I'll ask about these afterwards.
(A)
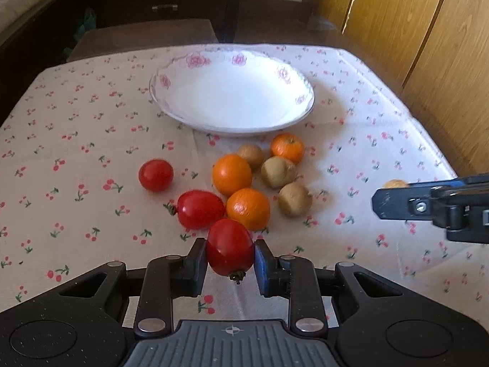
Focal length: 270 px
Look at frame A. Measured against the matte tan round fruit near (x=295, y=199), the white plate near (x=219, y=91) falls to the left in the image.
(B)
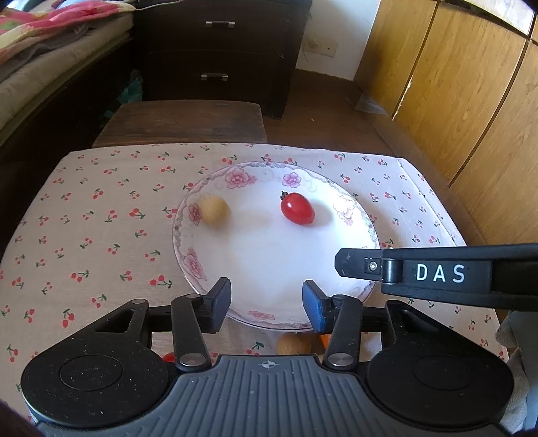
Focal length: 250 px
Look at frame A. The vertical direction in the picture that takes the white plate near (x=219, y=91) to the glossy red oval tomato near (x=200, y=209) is down.
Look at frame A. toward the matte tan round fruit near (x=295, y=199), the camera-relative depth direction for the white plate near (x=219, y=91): closer
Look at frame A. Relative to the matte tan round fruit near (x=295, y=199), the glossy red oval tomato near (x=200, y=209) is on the left in the image.
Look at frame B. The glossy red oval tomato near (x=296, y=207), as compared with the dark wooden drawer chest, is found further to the right in the image.
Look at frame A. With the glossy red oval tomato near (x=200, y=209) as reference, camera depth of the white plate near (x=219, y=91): farther.
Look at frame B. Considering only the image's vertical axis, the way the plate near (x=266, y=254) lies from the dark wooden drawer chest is down.
